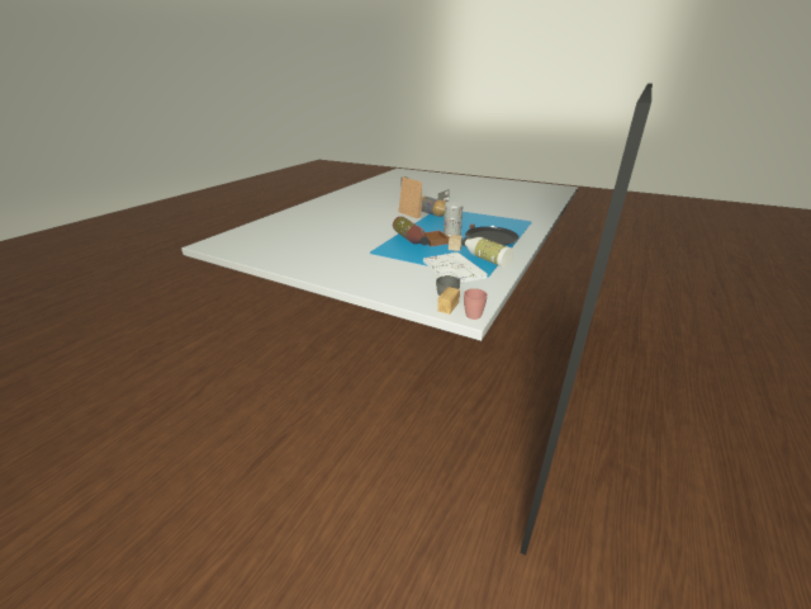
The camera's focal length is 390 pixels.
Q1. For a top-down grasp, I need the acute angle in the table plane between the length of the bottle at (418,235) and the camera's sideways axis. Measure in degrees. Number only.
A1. 64

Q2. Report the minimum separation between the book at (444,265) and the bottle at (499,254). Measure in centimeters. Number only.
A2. 3

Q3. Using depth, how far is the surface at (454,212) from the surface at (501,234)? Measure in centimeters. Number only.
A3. 22

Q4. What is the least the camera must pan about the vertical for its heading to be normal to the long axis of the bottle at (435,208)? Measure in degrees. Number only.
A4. 49

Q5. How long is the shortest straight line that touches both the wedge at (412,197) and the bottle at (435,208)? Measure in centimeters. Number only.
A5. 3

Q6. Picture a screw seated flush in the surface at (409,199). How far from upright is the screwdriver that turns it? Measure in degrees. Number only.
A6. 80

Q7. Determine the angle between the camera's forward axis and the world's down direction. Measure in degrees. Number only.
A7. 60

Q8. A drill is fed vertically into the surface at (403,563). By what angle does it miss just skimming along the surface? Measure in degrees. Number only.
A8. 90

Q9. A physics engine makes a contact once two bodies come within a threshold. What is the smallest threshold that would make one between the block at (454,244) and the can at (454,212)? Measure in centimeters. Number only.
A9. 6

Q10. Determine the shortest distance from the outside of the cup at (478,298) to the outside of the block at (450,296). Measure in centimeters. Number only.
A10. 3

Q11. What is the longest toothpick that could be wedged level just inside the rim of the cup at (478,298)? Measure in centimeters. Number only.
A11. 5

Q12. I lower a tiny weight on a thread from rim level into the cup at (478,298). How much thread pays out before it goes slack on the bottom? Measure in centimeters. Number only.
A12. 5

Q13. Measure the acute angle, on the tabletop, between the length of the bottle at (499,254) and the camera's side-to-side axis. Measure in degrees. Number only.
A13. 51

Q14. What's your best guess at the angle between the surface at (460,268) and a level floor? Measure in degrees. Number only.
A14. 0

